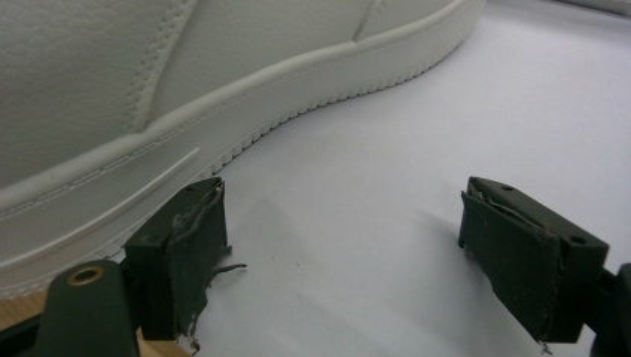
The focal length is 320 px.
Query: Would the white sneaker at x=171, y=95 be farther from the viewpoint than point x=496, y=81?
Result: no
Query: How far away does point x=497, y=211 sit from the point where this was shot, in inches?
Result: 2.9 in
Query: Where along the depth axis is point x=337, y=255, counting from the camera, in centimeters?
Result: 10.3 cm
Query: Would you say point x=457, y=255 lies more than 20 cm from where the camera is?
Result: no
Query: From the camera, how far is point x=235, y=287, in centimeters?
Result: 9.2 cm
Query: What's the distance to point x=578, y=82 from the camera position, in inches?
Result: 6.1 in
